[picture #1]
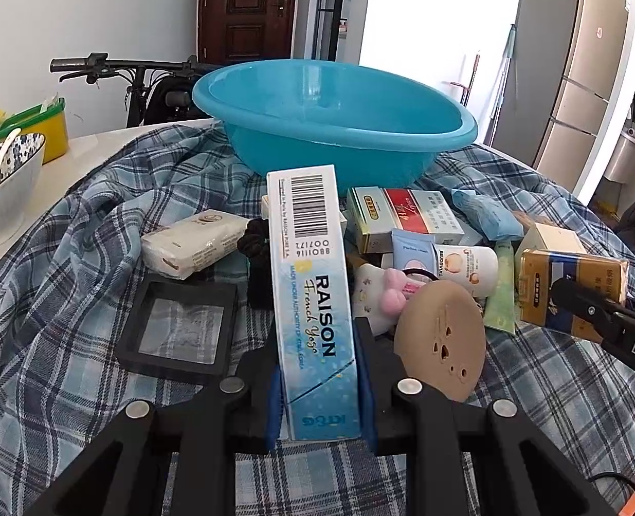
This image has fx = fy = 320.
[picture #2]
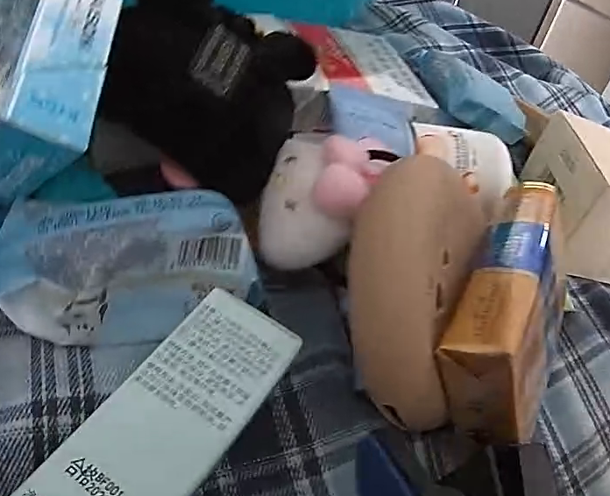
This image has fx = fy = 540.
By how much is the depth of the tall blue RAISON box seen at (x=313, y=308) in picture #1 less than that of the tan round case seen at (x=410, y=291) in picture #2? 0.045 meters
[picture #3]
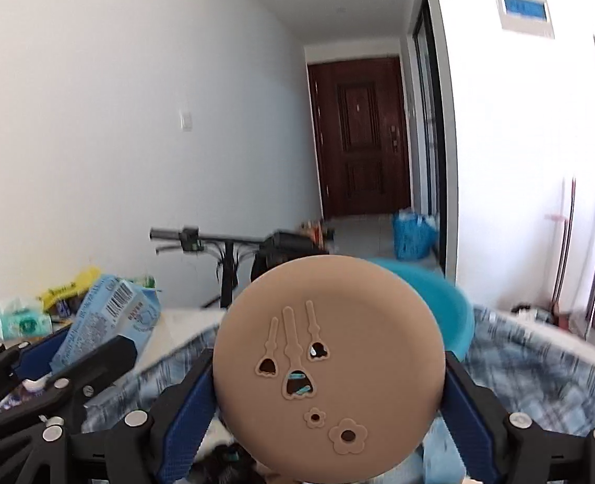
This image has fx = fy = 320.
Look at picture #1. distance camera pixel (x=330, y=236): 0.093 meters
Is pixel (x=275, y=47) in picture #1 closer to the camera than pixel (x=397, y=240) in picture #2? no
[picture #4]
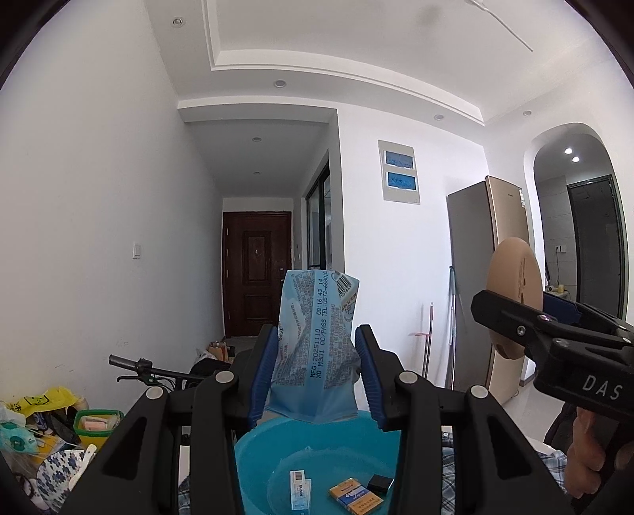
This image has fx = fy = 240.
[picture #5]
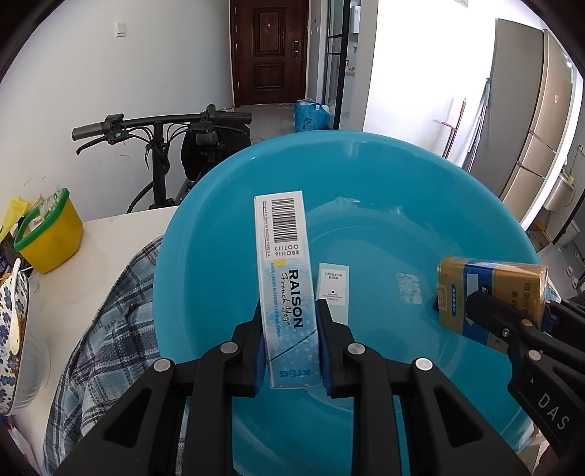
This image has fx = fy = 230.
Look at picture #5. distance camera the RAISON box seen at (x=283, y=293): 0.089 meters
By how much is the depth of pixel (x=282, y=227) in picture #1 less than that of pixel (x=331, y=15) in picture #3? 2.651 meters
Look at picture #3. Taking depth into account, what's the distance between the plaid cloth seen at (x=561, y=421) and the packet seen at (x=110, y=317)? 0.430 meters
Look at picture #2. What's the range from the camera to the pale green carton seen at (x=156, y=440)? 0.103 meters
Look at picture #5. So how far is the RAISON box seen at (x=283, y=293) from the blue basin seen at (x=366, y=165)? 0.215 meters
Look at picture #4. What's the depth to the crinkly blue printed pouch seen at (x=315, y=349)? 0.094 meters
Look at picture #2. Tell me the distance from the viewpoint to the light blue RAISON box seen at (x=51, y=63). 0.113 meters
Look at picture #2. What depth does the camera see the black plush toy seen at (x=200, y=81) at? 0.147 meters
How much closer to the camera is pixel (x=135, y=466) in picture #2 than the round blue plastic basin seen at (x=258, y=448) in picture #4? 0.249 meters
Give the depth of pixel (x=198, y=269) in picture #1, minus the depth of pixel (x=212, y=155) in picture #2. 0.043 meters
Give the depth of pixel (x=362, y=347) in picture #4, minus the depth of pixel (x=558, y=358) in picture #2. -0.109 meters
